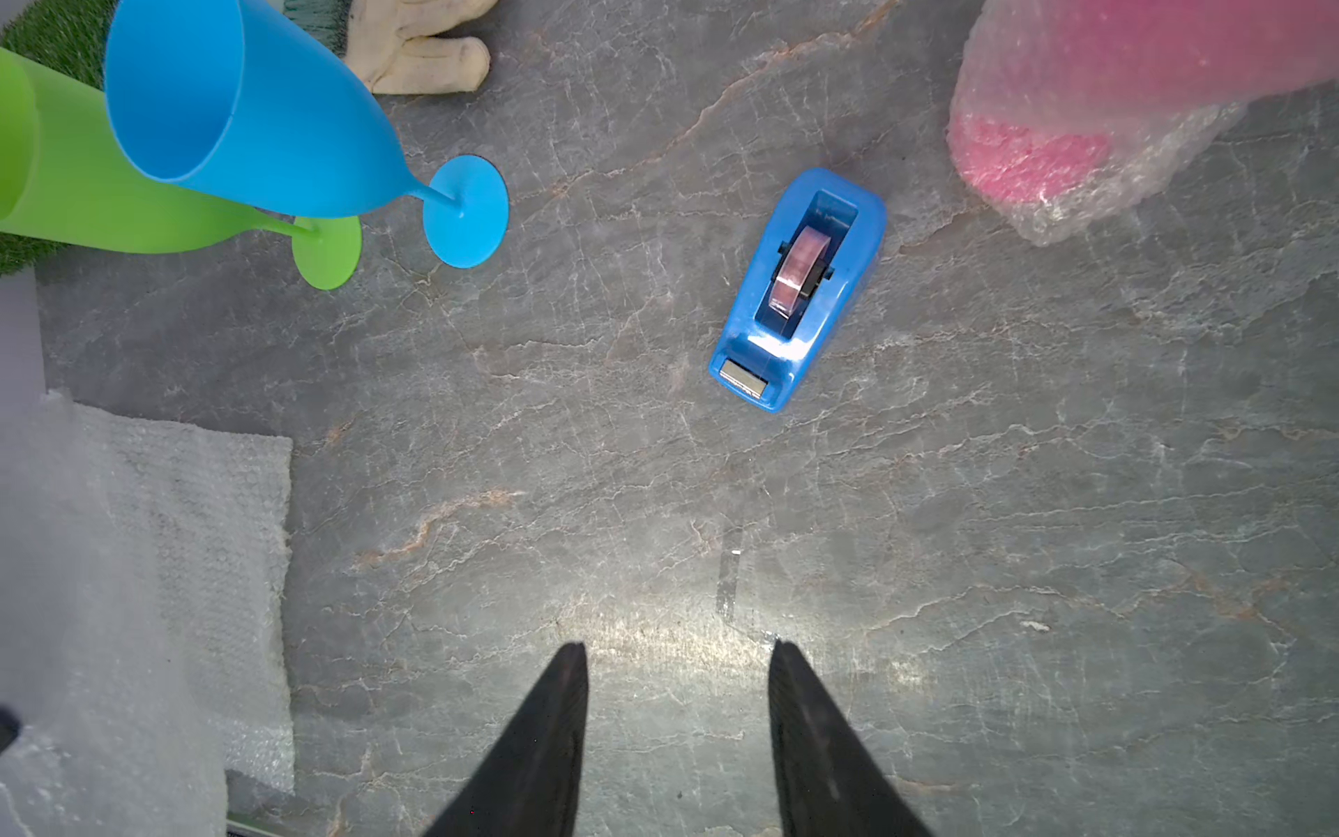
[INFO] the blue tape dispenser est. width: 5.2 centimeters
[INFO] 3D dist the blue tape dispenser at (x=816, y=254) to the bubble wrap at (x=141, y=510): 63.8 centimeters
